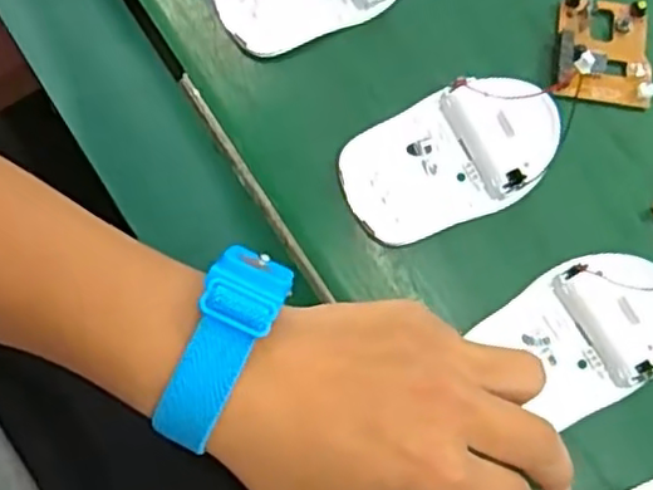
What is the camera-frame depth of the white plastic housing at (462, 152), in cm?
35.2
